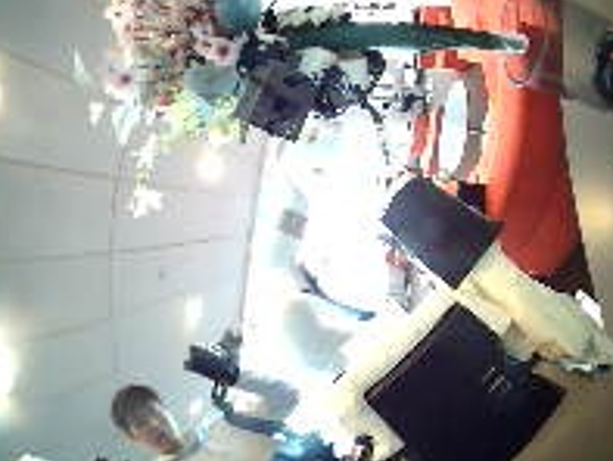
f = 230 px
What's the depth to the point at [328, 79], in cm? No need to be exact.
~23cm
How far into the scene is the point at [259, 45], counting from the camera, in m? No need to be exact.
~0.20m
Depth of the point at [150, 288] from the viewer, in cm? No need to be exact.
~201cm
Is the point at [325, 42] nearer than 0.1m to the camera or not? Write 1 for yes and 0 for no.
0
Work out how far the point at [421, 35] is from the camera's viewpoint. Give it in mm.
~172mm
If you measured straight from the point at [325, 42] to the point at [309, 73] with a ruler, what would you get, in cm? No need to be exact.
~4cm
